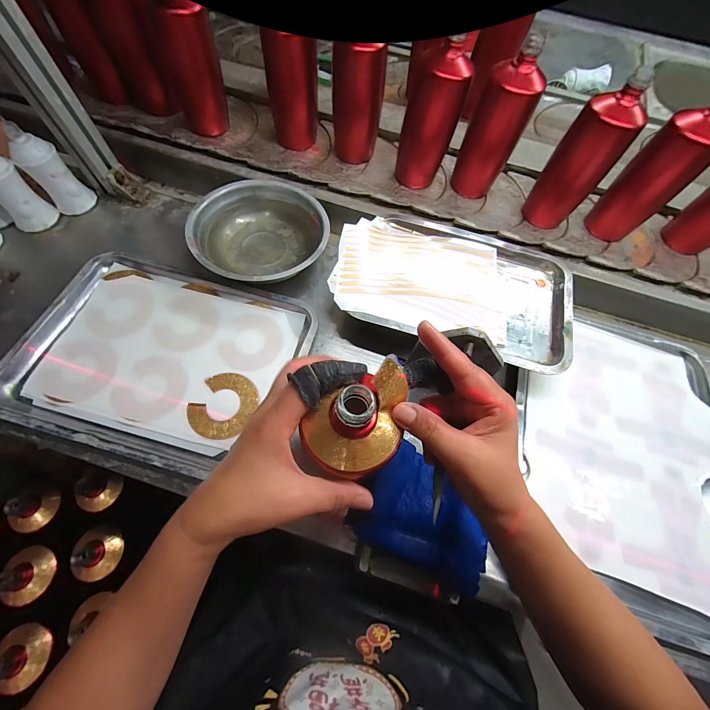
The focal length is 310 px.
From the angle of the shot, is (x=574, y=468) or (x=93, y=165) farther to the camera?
(x=93, y=165)

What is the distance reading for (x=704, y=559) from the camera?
1.179 feet

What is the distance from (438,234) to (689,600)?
53.0cm

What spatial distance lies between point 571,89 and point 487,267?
68.4 cm

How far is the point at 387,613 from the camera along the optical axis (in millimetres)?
342

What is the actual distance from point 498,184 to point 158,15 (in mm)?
624

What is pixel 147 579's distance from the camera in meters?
0.212

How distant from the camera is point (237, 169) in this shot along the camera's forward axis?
53.6 cm

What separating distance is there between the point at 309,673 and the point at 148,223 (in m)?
0.638

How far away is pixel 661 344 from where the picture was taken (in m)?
0.484

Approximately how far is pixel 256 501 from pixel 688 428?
55.4 cm

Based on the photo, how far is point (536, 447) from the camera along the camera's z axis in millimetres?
393

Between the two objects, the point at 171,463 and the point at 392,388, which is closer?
the point at 392,388

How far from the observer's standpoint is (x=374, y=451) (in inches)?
8.53

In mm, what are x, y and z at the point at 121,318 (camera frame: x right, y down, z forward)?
(-323, -50, 431)

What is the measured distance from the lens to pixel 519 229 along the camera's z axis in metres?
0.541

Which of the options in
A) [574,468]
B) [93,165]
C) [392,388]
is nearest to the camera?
[392,388]

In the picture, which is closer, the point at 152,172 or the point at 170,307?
the point at 170,307

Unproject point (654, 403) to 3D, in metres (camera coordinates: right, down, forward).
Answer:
(0.418, 0.068, 0.435)

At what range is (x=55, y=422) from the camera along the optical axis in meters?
0.354

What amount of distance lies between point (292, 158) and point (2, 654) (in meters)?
0.874

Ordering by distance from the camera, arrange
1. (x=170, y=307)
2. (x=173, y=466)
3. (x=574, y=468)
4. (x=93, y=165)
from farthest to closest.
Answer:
1. (x=93, y=165)
2. (x=170, y=307)
3. (x=574, y=468)
4. (x=173, y=466)

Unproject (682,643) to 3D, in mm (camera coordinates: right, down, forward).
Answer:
(329, 290, 313)
